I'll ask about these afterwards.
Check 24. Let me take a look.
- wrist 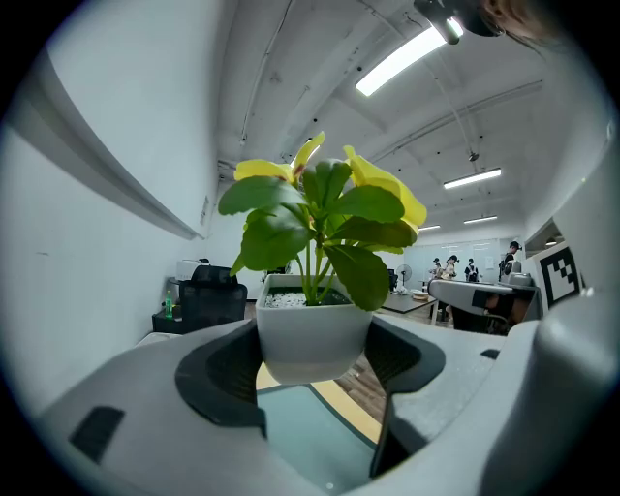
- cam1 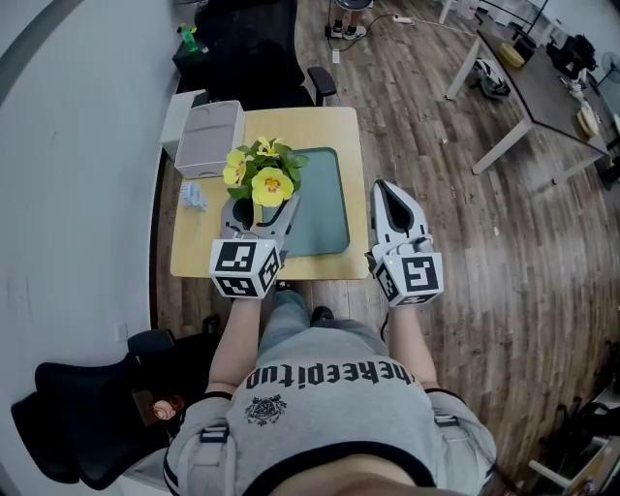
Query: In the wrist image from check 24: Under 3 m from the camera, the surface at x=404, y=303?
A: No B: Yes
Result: B
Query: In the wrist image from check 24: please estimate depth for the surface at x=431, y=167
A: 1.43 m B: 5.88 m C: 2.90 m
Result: C
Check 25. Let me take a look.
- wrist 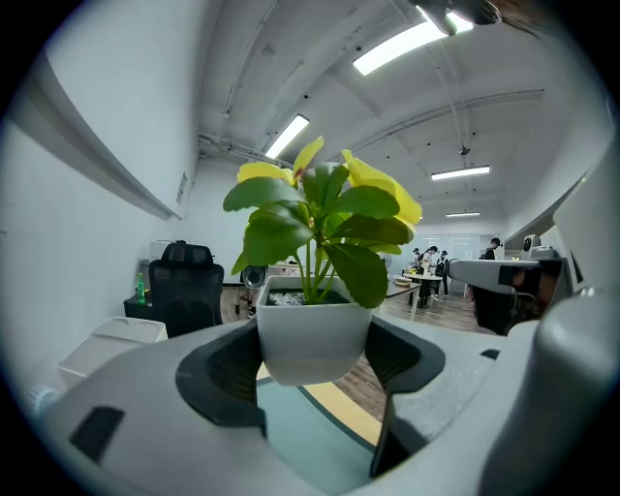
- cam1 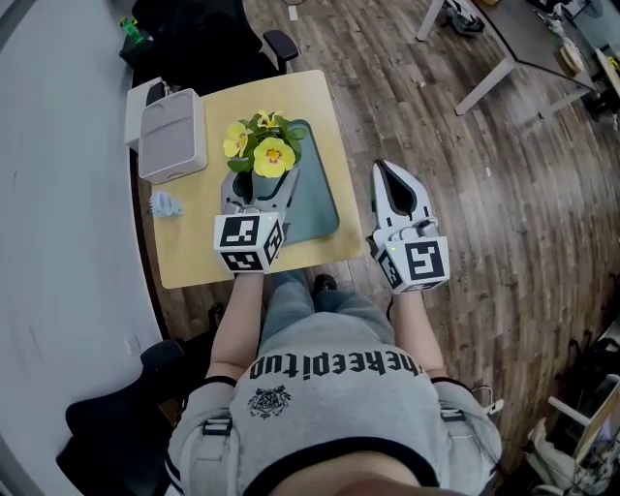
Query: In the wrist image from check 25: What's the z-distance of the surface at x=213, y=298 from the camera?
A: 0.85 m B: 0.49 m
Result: A
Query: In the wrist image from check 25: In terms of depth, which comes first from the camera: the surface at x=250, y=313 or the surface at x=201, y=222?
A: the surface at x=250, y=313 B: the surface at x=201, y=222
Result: A
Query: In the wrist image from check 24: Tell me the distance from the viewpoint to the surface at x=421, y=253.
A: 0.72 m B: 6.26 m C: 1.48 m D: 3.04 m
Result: B
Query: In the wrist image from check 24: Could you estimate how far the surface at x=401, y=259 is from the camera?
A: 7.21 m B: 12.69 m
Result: A
